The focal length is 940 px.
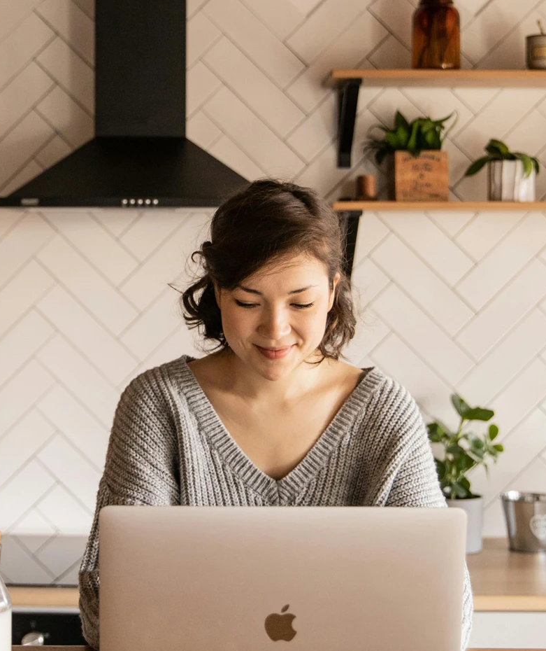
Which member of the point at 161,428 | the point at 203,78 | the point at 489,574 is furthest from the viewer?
the point at 203,78

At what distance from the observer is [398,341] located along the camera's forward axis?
8.88 feet

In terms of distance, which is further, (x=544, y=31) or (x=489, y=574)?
(x=544, y=31)

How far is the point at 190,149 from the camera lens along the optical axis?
2.50m

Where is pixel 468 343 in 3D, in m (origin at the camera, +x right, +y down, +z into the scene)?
(0.56, 0.05, 2.71)

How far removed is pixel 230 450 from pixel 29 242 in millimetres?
1359

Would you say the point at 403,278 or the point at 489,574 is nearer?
the point at 489,574

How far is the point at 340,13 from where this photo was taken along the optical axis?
2675mm

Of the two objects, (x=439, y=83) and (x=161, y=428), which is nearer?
(x=161, y=428)

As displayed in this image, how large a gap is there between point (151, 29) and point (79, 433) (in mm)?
1128

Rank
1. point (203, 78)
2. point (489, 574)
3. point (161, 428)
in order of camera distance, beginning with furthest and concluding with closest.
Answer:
point (203, 78), point (489, 574), point (161, 428)

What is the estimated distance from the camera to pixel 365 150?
2.68 meters

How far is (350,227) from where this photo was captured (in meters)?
2.64

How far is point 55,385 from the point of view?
2.66 m

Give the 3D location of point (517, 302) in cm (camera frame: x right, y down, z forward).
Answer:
(70, -7, 271)

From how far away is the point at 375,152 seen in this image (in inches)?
106

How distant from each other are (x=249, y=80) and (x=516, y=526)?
142cm

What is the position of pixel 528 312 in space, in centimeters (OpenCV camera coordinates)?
(73, -4, 271)

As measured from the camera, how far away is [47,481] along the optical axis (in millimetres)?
2646

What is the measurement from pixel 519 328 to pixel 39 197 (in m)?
1.38

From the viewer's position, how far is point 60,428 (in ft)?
8.71

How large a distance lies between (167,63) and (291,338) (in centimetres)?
138

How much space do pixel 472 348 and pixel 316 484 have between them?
1306 mm
